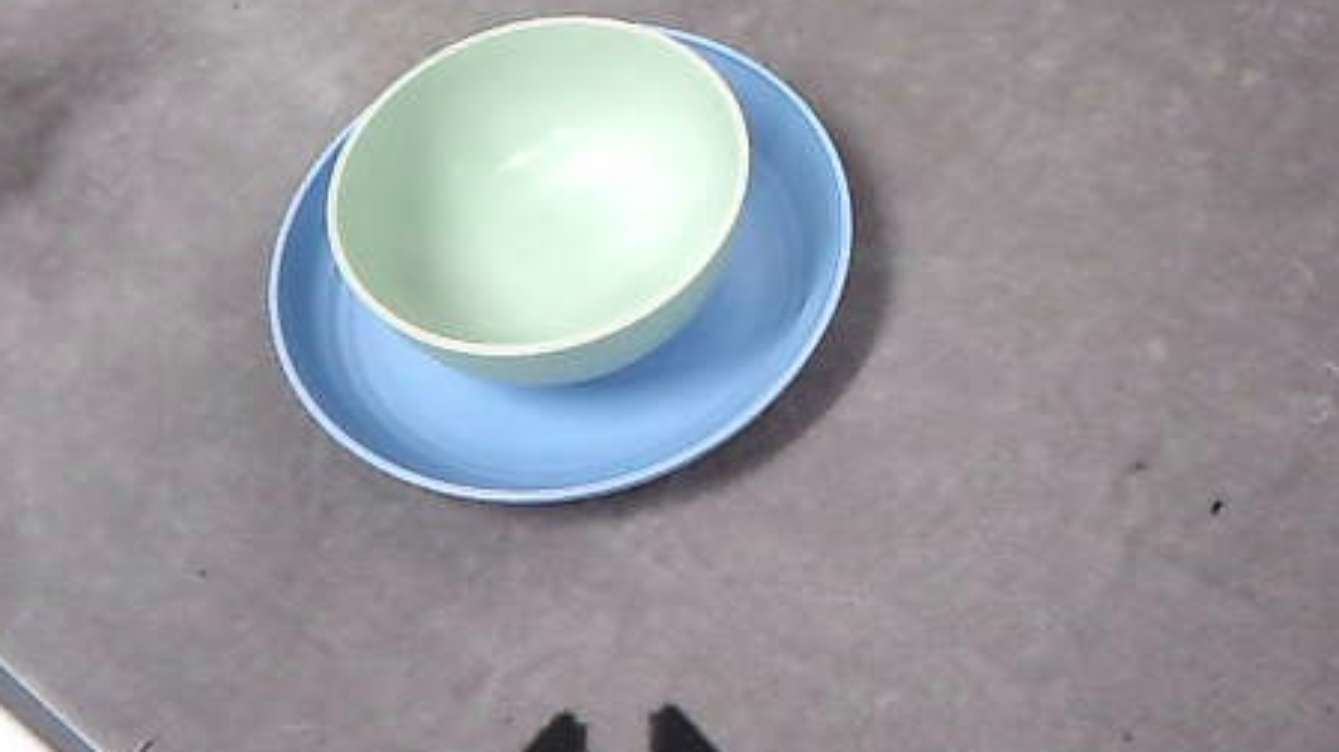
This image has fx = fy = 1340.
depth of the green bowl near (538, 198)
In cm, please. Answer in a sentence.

The camera is separated from the green bowl near (538, 198) by 47.4 cm.

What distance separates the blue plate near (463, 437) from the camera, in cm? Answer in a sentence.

The distance between the lens and the blue plate near (463, 437) is 43.6 cm.

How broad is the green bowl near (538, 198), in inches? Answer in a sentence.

Measured across, the green bowl near (538, 198) comes to 5.1 in.

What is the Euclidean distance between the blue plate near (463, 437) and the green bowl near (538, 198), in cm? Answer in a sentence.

A string stretched from the blue plate near (463, 437) to the green bowl near (538, 198) would measure 9.5 cm.

